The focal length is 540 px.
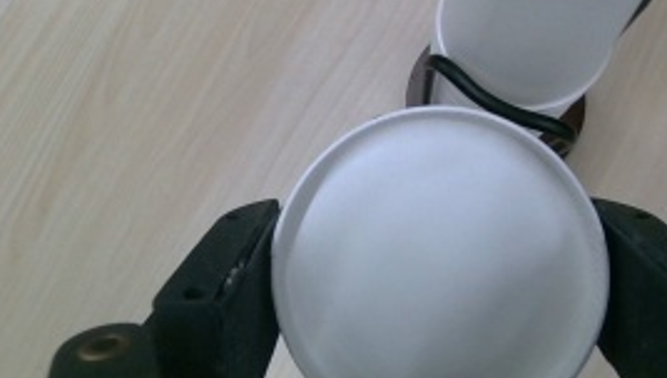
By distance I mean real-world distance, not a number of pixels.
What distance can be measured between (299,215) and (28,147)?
0.334 m

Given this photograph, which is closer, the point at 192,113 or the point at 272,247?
the point at 272,247

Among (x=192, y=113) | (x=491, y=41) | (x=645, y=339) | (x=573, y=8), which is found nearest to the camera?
(x=645, y=339)

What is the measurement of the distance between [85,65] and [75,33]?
23mm

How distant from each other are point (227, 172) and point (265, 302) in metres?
0.264

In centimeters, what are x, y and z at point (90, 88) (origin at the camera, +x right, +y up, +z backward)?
(-15.5, 6.5, -36.4)

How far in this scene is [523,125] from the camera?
0.201 m

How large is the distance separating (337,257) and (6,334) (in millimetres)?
339

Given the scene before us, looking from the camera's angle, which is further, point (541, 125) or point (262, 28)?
point (262, 28)

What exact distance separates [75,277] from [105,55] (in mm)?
143

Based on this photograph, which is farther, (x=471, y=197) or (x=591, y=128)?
(x=591, y=128)

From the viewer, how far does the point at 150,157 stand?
0.353 metres

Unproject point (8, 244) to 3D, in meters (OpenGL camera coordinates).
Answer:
(-0.203, -0.036, -0.356)

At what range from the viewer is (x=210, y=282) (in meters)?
0.075

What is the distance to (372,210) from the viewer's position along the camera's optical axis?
0.287 ft

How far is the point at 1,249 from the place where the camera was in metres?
0.356

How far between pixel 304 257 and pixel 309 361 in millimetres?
17

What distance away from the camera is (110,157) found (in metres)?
0.356

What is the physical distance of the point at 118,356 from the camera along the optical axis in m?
0.066

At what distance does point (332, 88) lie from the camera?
0.345 m

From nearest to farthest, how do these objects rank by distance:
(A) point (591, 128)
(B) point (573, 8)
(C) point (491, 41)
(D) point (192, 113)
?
1. (B) point (573, 8)
2. (C) point (491, 41)
3. (A) point (591, 128)
4. (D) point (192, 113)

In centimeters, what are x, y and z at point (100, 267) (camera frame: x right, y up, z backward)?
(-14.3, -4.9, -34.7)

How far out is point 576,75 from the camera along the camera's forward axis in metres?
0.195
